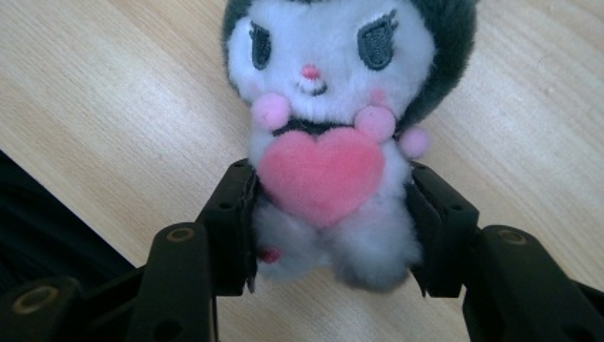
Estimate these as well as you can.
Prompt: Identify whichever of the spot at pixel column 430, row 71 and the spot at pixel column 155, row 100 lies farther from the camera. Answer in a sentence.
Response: The spot at pixel column 155, row 100 sits farther back.

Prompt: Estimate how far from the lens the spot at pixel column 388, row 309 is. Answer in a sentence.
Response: The camera is 14.8 cm from the spot at pixel column 388, row 309.

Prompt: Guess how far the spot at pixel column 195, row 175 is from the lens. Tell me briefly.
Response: 14.8 cm, roughly.

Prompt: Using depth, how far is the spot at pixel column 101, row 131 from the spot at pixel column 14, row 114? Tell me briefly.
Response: Straight line: 4.5 cm.

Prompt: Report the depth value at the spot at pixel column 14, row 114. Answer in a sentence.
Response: The camera is 15.1 cm from the spot at pixel column 14, row 114.

